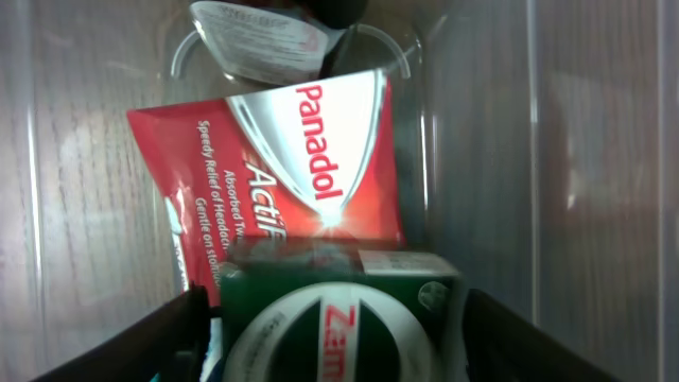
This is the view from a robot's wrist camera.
Relative to the camera, the green box at [340, 292] sits at a depth of 76 millimeters.
The scene depth at the red panadol pack at [307, 159] is 104 millimeters.
Going by the hand-eye camera, the hand must shift toward the green box at [340, 292] up.
Seen from the wrist camera, the red panadol pack at [307, 159] sits off the gripper axis vertically, at 36 millimeters up.
